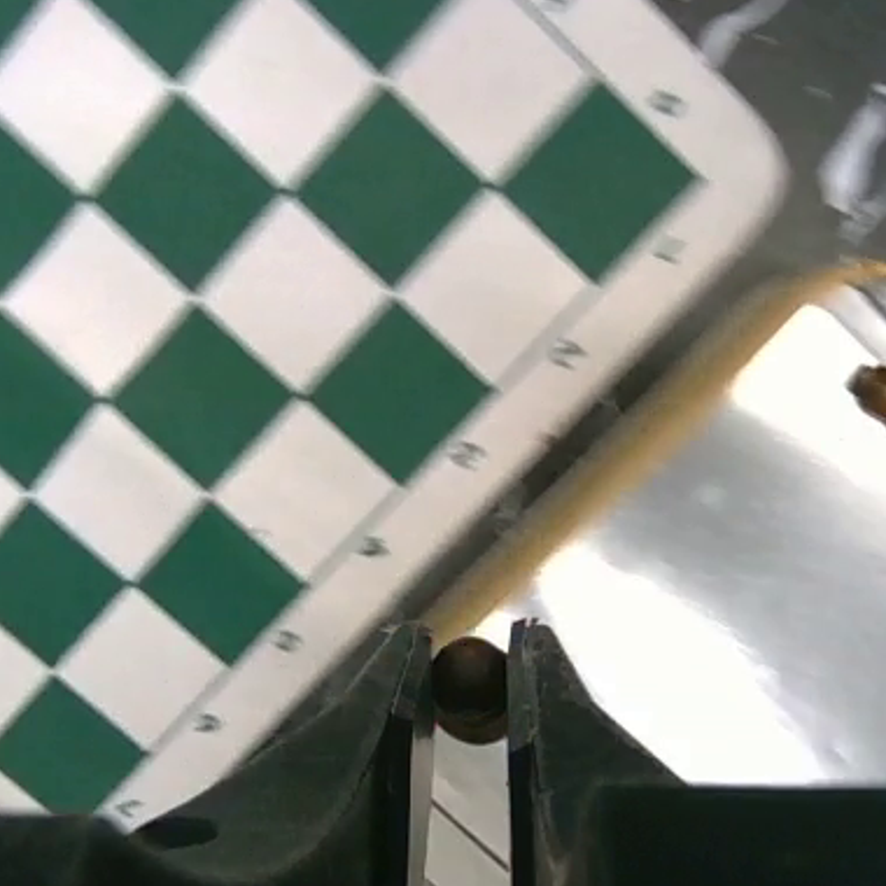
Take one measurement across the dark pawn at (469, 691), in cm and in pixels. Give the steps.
Real span: about 1.4 cm
Edge pixels: (469, 637), (469, 742)
Span in the image = 742 - 637 = 105 px
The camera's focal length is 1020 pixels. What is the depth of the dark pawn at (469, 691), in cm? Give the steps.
Depth = focal length * real span / span in the image = 1020 * 1.4 / 105 = 13.6 cm
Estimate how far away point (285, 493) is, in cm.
27.4
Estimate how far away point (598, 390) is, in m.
0.27
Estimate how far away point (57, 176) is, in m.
0.26
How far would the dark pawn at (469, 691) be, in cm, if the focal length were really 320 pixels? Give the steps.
Depth = focal length * real span / span in the image = 320 * 1.4 / 105 = 4.3 cm
